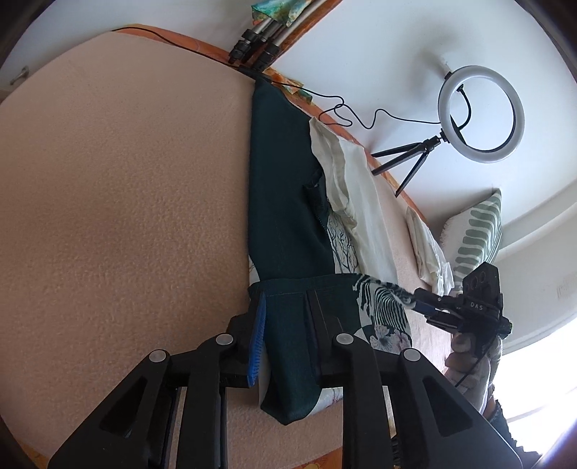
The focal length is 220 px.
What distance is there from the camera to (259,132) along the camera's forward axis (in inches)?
9.24

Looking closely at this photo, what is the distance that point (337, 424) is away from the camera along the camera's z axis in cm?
15.0

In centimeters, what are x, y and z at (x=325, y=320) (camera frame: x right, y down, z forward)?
(1.8, 3.4, 9.0)

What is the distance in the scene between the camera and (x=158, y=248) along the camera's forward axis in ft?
0.424

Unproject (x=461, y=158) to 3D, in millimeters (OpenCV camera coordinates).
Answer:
(598, -274, 536)

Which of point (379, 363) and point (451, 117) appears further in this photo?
point (451, 117)

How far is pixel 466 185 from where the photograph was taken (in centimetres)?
64.0

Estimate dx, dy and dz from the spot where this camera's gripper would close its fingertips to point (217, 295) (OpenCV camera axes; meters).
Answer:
(-0.045, 0.003, 0.013)

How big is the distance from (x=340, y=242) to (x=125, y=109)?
0.903 feet

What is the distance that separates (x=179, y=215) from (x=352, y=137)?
0.516 m

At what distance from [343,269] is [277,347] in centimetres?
13.0

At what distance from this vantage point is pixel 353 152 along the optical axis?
0.419 meters

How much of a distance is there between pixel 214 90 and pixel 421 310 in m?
0.421

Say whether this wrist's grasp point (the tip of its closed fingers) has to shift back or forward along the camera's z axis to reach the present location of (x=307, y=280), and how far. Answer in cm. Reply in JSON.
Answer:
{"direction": "forward", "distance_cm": 5.4}

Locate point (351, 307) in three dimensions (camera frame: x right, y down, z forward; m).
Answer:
(0.064, 0.065, 0.200)

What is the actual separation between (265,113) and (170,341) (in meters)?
0.279

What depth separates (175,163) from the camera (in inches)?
6.35

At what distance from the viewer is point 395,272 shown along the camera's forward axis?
1.027ft

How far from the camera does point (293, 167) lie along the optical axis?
0.252 m

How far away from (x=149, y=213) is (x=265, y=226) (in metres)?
0.094

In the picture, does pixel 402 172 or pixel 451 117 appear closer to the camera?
pixel 451 117

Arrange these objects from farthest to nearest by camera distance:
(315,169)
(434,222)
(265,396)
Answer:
(434,222) > (315,169) > (265,396)

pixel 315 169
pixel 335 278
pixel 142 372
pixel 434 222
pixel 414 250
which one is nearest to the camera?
pixel 142 372

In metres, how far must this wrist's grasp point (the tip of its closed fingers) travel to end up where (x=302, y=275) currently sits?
0.059

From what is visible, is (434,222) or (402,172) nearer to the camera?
(402,172)

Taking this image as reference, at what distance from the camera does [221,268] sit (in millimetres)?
154

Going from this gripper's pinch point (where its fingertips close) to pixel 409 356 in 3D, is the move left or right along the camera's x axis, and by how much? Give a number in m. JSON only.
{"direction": "right", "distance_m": 0.045}
